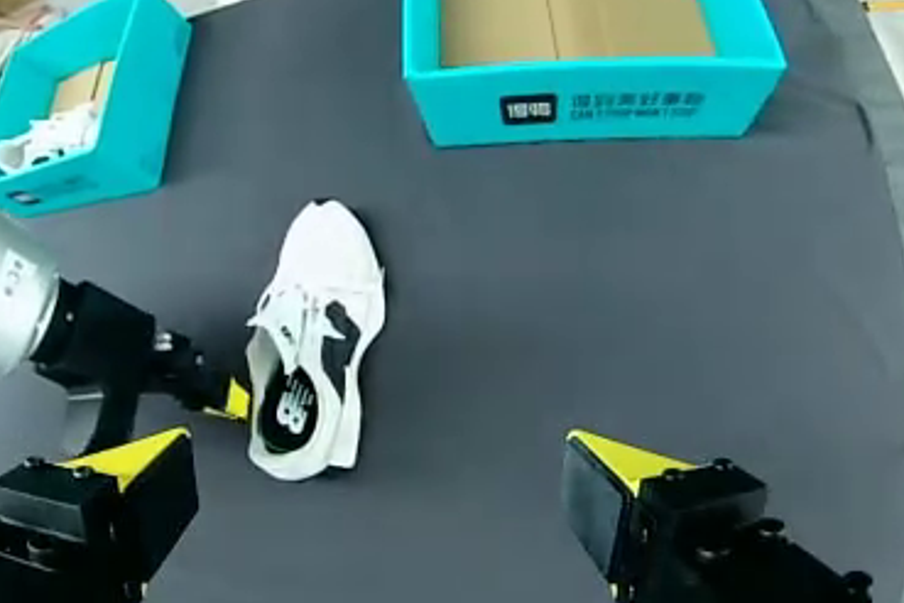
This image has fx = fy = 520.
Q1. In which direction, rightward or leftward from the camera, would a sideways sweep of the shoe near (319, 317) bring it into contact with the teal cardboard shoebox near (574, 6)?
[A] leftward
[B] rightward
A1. [B] rightward

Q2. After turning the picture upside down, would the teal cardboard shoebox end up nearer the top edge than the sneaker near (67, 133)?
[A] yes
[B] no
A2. [B] no

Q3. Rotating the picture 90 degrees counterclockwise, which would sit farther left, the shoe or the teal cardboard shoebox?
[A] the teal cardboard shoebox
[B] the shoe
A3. [A] the teal cardboard shoebox

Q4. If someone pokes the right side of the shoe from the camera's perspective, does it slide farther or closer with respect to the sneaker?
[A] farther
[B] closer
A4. [B] closer

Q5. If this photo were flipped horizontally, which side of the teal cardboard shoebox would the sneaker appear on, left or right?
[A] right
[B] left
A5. [A] right

